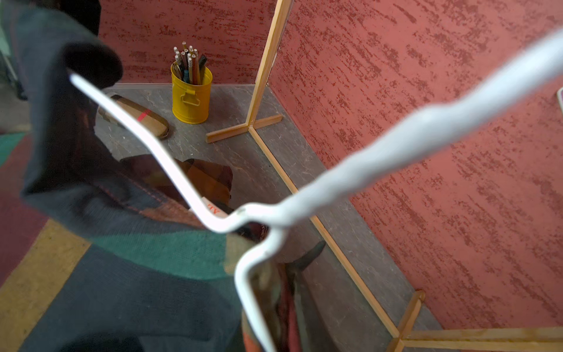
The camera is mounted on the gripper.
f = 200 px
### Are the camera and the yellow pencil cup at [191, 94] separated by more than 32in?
No.

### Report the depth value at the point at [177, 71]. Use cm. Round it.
About 42cm from the camera.

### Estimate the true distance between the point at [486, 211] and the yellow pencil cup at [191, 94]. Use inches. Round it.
Looks like 25in.

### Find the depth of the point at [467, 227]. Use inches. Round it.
Approximately 15in.

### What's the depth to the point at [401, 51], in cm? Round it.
It's roughly 42cm from the lens.

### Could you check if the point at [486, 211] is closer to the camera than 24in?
Yes.

